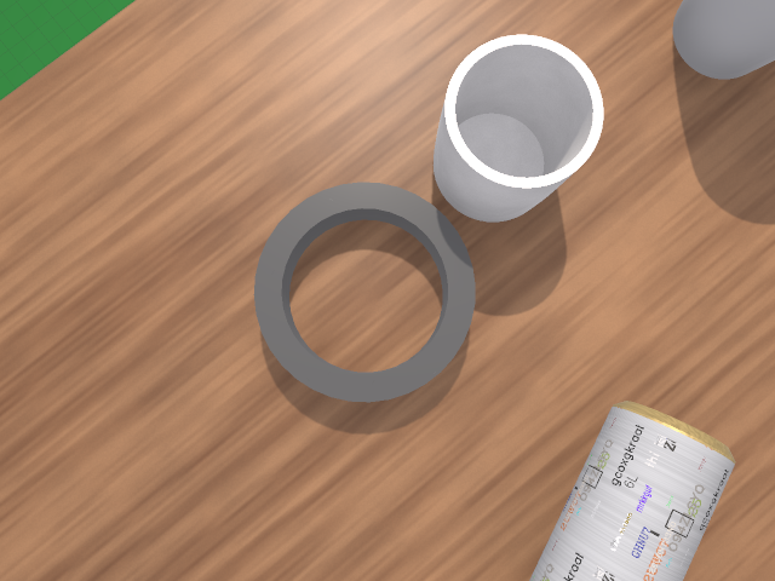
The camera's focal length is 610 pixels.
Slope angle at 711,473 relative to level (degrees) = 21
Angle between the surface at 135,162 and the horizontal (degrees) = 0
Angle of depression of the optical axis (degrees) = 84
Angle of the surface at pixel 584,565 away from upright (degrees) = 46
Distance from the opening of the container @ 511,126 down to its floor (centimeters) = 6.6
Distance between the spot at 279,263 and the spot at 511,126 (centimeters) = 13.6
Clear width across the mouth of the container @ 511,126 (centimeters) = 5.5
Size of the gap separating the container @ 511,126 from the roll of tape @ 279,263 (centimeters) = 1.1
